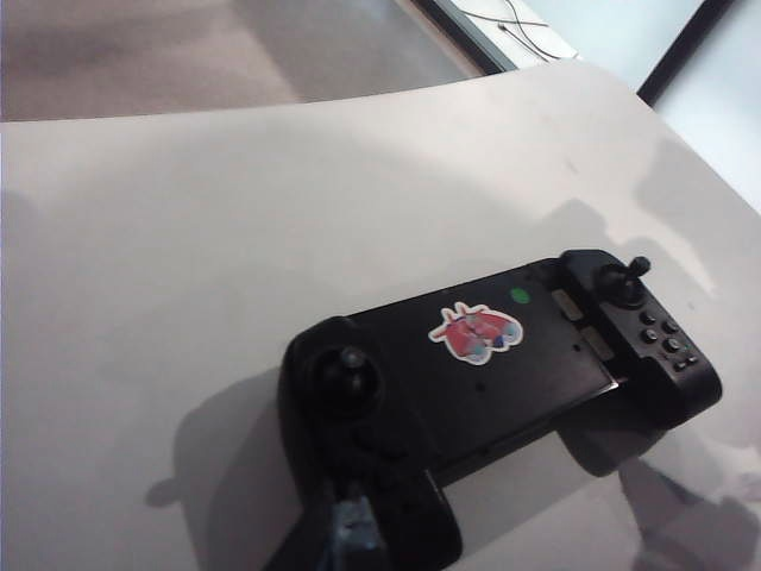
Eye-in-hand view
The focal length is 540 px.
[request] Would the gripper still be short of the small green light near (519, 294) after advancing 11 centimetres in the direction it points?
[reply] yes
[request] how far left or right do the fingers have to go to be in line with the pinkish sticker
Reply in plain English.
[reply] Roughly 5.0 centimetres right.
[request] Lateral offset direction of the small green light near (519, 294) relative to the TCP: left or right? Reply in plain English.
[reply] Right!
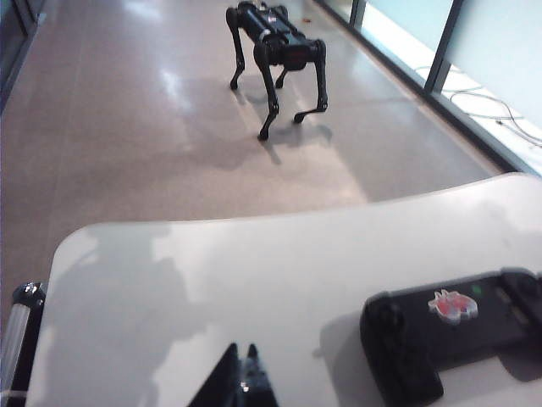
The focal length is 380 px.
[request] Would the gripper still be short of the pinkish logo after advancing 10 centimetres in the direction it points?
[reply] yes
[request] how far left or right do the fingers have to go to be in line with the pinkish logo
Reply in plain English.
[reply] Roughly 19.0 centimetres right.
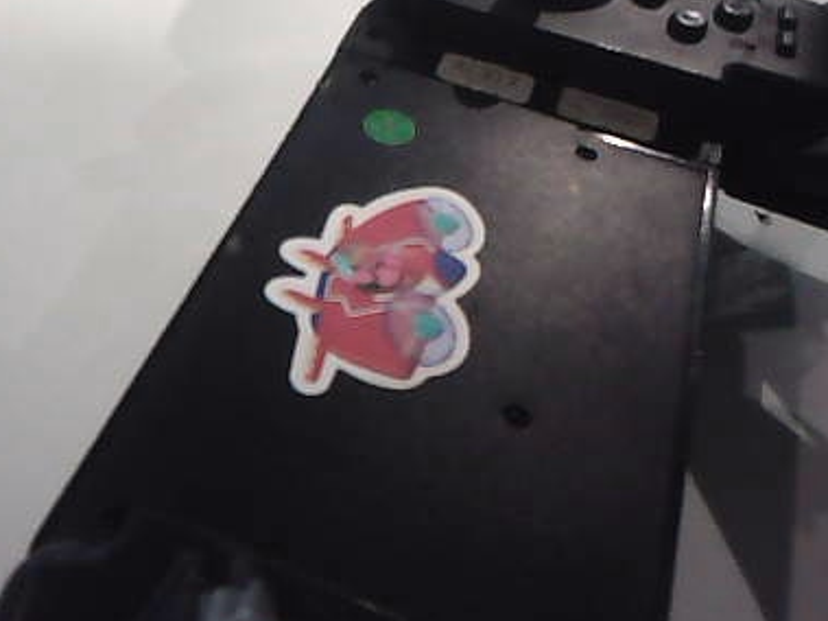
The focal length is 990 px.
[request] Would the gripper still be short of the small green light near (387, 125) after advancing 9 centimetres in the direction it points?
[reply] yes
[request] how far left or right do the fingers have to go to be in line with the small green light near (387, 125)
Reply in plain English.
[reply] Roughly 2.4 centimetres right.
